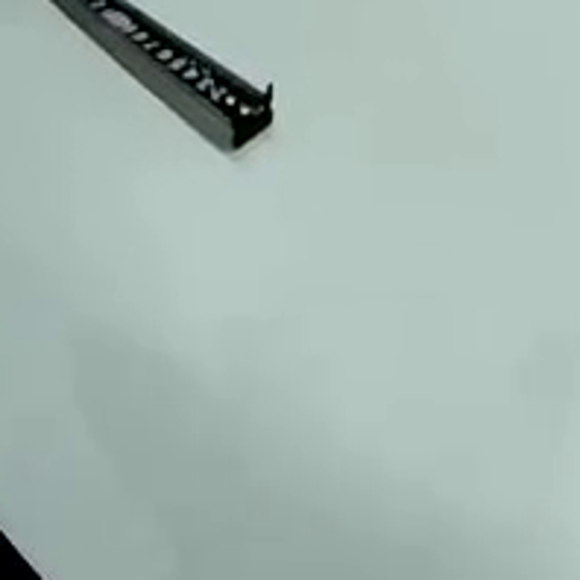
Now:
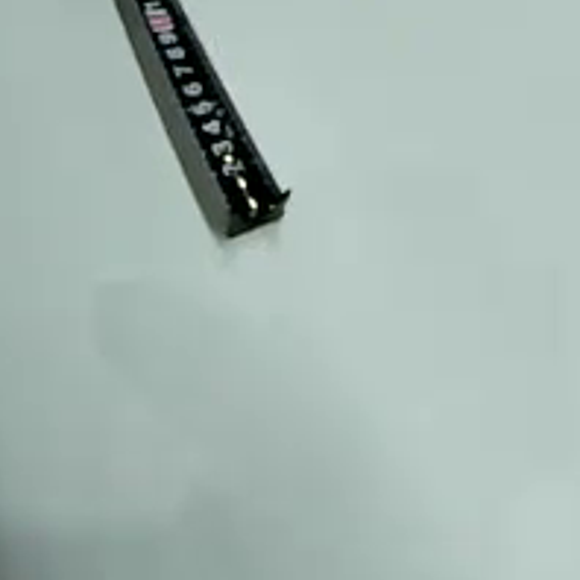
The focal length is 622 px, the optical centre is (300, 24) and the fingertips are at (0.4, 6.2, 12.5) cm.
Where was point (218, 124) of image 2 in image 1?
[195, 70]
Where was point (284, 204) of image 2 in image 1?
[270, 104]
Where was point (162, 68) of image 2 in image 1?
[135, 51]
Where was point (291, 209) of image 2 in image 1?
[277, 107]
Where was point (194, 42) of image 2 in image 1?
[152, 23]
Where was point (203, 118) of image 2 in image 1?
[182, 70]
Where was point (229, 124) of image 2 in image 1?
[204, 66]
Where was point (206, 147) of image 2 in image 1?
[193, 88]
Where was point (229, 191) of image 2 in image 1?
[225, 110]
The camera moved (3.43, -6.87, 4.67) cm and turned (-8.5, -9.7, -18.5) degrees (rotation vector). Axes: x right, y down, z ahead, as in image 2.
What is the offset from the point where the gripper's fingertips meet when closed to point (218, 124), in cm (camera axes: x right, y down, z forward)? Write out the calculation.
In image 1: (195, 70)
Lens distortion: small
Corrected for the turn = (195, 70) rotated by (8.5, 9.7, 18.5) degrees = (305, -40)
Parallax in y = -40 - 124 = -164 px
Pixels from centre = -40 - 24 = -64 px
Depth = (focal length · move down - pixels from centre · move ahead) / parallax = (622 · (-6.87) - (-64) · 4.67) / (-164) = (-4273.14 - (-298.88)) / (-164) = -3974.26 / (-164) = 24.2 cm
Right of the camera = (x - centre x) · depth / focal length = (218 - 300) · 24.2 / 622 = -3.2 cm
Down from the camera = (y - centre y) · depth / focal length = (124 - 24) · 24.2 / 622 = 3.9 cm
Offset = (right, down, depth) - fingertips = (-3.2, 3.9, 24.2) - (0.4, 6.2, 12.5) = (-3.6, -2.3, 11.7) cm
Would the fingertips close on that exact spot? no
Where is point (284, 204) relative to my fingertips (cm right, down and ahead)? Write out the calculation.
In image 1: (270, 104)
Lens distortion: small
Corrected for the turn = (270, 104) rotated by (8.5, 9.7, 18.5) degrees = (365, 16)
Parallax in y = 16 - 204 = -188 px
Pixels from centre = 16 - 24 = -8 px
Depth = (focal length · move down - pixels from centre · move ahead) / parallax = (622 · (-6.87) - (-8) · 4.67) / (-188) = (-4273.14 - (-37.36)) / (-188) = -4235.78 / (-188) = 22.5 cm
Right of the camera ≈ -0.6 cm
Down from the camera ≈ 6.7 cm
Offset = (right, down, depth) - fingertips = (-0.6, 6.7, 22.5) - (0.4, 6.2, 12.5) = (-1.0, 0.5, 10.0) cm
Would the fingertips close on that exact spot? no
